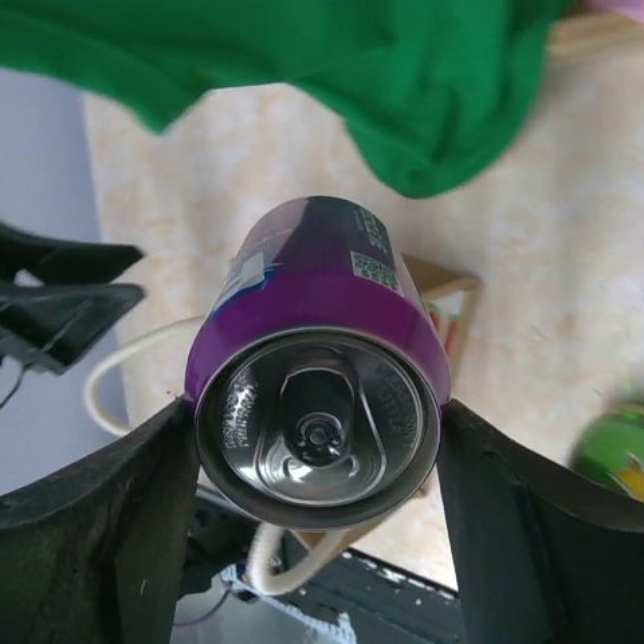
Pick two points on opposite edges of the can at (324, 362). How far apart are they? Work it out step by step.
Real size: about 5.8 cm
Endpoints: (195, 422), (427, 315)
Size in the image = sqrt((427 - 195)^2 + (422 - 315)^2) = 255 px
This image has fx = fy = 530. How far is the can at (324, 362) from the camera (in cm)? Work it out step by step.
Distance from the camera = focal length * real size / size in the image = 530 * 5.8 / 255 = 12.1 cm
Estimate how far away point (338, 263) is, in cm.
12.4
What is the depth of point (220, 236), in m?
0.63
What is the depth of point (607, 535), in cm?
5.5
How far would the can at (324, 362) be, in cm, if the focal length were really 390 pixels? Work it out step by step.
Distance from the camera = focal length * real size / size in the image = 390 * 5.8 / 255 = 8.9 cm
